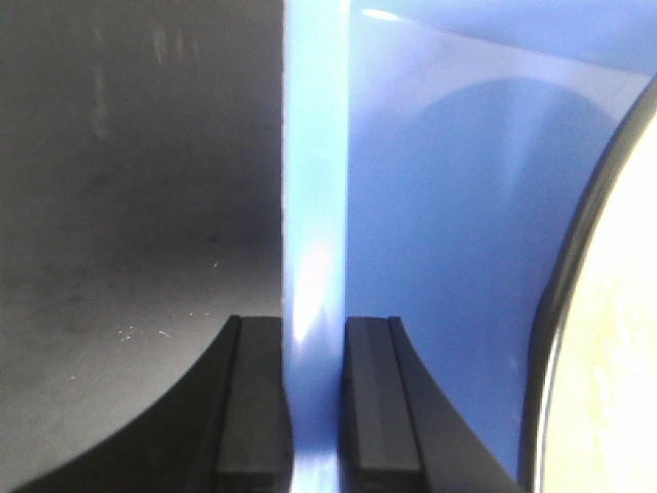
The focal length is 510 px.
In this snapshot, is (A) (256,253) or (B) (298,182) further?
(A) (256,253)

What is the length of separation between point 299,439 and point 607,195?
72 millimetres

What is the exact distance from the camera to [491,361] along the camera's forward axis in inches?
7.23

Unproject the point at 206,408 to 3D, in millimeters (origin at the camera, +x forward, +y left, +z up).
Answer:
(76, 16, -27)

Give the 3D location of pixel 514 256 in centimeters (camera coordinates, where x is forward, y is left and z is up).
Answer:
(18.8, -7.3, -1.2)

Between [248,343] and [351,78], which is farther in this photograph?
[351,78]

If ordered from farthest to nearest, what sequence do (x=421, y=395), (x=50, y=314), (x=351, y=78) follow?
(x=50, y=314)
(x=351, y=78)
(x=421, y=395)

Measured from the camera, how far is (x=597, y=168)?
0.114 metres

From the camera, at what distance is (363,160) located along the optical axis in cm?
18.4

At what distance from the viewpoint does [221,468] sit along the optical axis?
0.070 meters

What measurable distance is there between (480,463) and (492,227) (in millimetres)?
129

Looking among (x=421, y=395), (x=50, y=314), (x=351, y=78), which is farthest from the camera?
(x=50, y=314)

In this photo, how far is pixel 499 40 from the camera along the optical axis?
17.9 centimetres

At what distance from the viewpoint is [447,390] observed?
18.2cm

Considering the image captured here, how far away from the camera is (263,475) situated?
0.070 metres

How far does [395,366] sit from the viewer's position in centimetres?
9.1

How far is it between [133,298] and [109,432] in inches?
2.96

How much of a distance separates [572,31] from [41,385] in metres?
0.298

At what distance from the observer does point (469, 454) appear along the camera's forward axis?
71mm

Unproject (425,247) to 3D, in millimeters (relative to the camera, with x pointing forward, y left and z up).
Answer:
(189, -41, -8)

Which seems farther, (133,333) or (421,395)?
(133,333)

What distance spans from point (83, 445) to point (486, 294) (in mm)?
236
